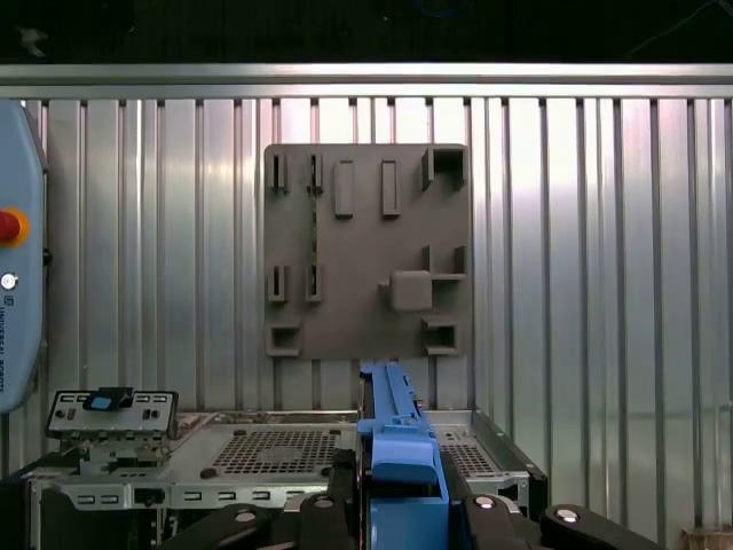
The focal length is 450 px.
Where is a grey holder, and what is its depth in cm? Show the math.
Position in the image: (370, 280)
Endpoints: (265, 252), (470, 252)
Size in the image = 470 - 265 = 205 px
Physical size ~ 20.1 cm
Distance from the camera = focal length * physical size / size in the image = 450 * 20.1 / 205 = 44.1 cm
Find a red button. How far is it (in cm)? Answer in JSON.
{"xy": [8, 222], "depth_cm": 40.1}
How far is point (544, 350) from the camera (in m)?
0.470
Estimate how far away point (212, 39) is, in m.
1.257
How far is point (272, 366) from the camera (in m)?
0.461
